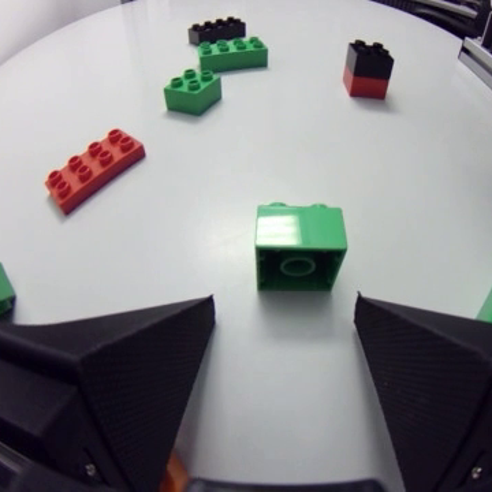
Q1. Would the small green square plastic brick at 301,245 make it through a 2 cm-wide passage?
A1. no

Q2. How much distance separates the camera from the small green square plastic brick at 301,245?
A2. 10.4 cm

